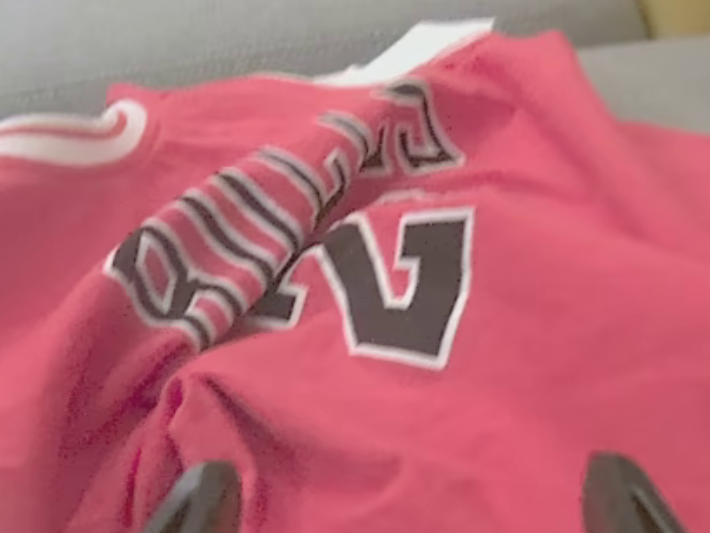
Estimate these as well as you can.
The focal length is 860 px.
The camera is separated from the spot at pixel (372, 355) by 230 mm.
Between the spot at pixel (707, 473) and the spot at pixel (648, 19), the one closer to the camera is the spot at pixel (707, 473).
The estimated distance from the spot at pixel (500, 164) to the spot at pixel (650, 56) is 131 mm.
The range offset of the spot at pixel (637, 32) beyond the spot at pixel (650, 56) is 235 mm.
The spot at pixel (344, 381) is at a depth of 222 mm.
